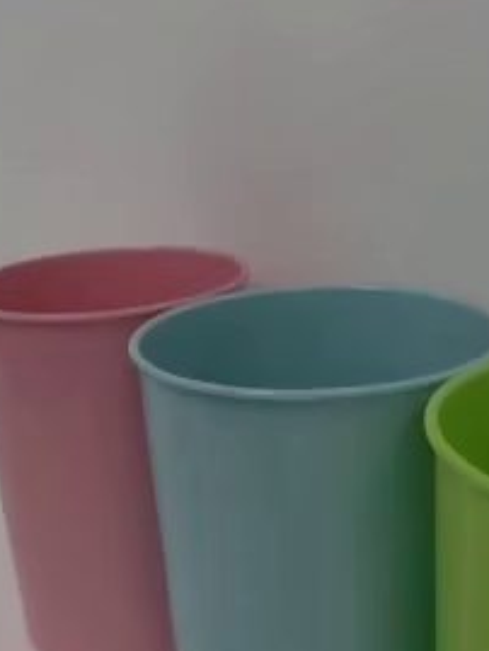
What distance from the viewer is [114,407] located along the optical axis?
0.484 m

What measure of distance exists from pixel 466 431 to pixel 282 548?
0.085 meters

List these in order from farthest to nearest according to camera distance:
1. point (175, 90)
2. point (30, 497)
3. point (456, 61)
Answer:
point (175, 90), point (30, 497), point (456, 61)

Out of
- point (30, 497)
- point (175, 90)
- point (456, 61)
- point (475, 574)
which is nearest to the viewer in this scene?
point (475, 574)

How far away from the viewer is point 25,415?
501 mm

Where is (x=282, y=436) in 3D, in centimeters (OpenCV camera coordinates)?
(1.4, 4.2, 35.1)

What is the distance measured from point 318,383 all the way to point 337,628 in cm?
15.7

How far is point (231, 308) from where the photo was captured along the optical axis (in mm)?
487

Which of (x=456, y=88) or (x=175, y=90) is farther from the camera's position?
(x=175, y=90)

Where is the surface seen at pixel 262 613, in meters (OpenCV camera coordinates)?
(0.008, 0.119, 0.382)

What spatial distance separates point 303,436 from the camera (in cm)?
34.9

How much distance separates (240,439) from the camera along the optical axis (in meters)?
0.358

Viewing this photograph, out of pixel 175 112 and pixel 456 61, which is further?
pixel 175 112

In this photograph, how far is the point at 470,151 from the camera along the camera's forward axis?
1.498 feet

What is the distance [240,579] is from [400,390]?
106 mm

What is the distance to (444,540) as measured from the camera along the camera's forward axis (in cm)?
30.4

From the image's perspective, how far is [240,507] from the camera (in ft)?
1.212

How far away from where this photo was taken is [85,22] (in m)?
0.662

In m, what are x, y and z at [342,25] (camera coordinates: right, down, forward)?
(0.050, -0.149, 0.499)

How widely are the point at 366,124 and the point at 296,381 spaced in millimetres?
136

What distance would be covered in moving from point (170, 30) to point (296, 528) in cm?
35.2

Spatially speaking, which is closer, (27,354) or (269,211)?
(27,354)

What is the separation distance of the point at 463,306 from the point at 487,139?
0.077 metres
